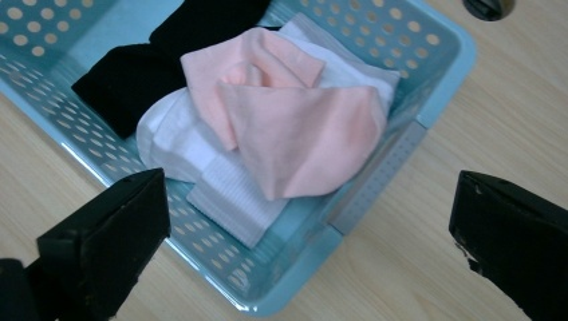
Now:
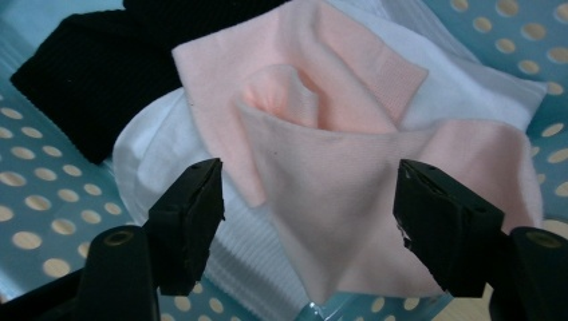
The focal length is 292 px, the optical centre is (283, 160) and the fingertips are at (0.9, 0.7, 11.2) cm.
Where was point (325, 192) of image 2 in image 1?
[268, 120]
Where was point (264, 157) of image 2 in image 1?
[234, 112]
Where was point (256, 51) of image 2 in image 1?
[229, 58]
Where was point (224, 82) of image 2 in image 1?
[210, 74]
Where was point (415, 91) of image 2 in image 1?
[320, 73]
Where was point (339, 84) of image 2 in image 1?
[275, 69]
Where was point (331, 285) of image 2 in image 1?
[279, 191]
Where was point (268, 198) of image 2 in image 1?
[238, 142]
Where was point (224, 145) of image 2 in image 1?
[210, 112]
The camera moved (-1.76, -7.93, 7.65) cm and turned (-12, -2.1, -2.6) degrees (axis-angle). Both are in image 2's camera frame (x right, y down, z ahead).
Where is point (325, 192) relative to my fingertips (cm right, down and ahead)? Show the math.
In image 1: (268, 120)
Lens distortion: small
With the camera's turn undone = (268, 120) rotated by (12, 2.1, 2.6) degrees = (282, 55)
Shift in y = 55 - 192 = -137 px
Pixels from centre = 55 - 160 = -105 px
Depth = (focal length * move down - pixels from centre * move ahead) / shift = (292 * (-7.93) - (-105) * 7.65) / (-137) = (-2315.56 - (-803.25)) / (-137) = -1512.31 / (-137) = 11.0 cm
Right of the camera = (x - centre x) * depth / focal length = (325 - 283) * 11.0 / 292 = 1.6 cm
Down from the camera = (y - centre y) * depth / focal length = (192 - 160) * 11.0 / 292 = 1.2 cm
From the fingertips = (right, down, depth) - fingertips = (1.6, 1.2, 11.0) - (0.9, 0.7, 11.2) = (0.7, 0.5, -0.2) cm
Between the fingers? yes
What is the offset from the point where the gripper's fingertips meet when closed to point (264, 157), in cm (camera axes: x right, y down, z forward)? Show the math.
In image 1: (234, 112)
Lens distortion: small
With the camera's turn undone = (234, 112) rotated by (12, 2.1, 2.6) degrees = (246, 44)
Shift in y = 44 - 157 = -113 px
Pixels from centre = 44 - 160 = -116 px
Depth = (focal length * move down - pixels from centre * move ahead) / shift = (292 * (-7.93) - (-116) * 7.65) / (-113) = (-2315.56 - (-887.4)) / (-113) = -1428.16 / (-113) = 12.6 cm
Right of the camera = (x - centre x) * depth / focal length = (264 - 283) * 12.6 / 292 = -0.8 cm
Down from the camera = (y - centre y) * depth / focal length = (157 - 160) * 12.6 / 292 = -0.1 cm
From the fingertips = (right, down, depth) - fingertips = (-0.8, -0.1, 12.6) - (0.9, 0.7, 11.2) = (-1.7, -0.8, 1.4) cm
Between the fingers? no
